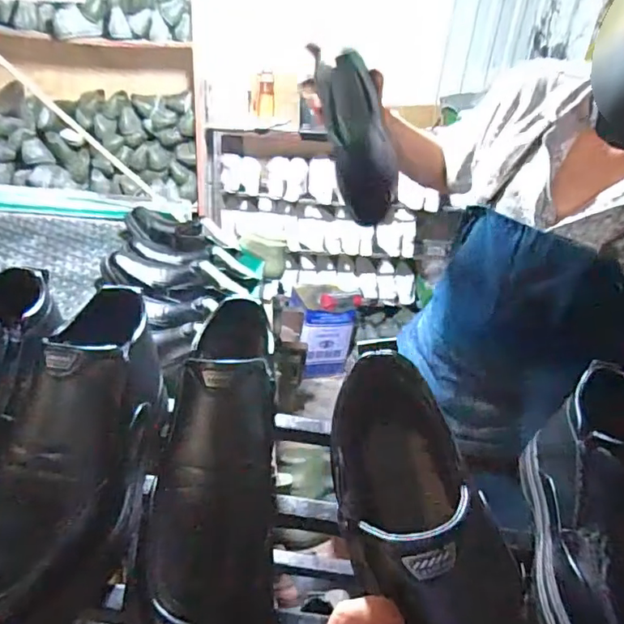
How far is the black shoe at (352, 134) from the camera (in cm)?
82.7
